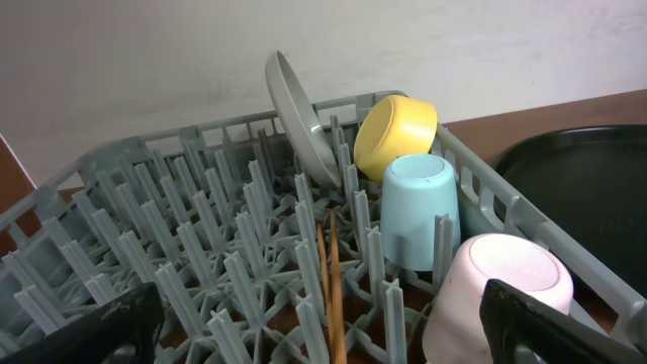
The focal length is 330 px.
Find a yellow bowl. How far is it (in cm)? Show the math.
Pixel: (396, 132)
Edges: (354, 159), (433, 107)
Apparent span = √((433 − 354)² + (159 − 107)²) = 95 px
Real span ≈ 11.1 cm
Distance from the camera = focal length × real span / apparent span = 330 × 11.1 / 95 = 38.6 cm
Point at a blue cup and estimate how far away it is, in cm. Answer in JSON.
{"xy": [419, 187], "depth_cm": 25.7}
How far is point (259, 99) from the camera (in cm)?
58.1
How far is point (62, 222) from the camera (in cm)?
38.7
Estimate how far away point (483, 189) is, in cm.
27.9
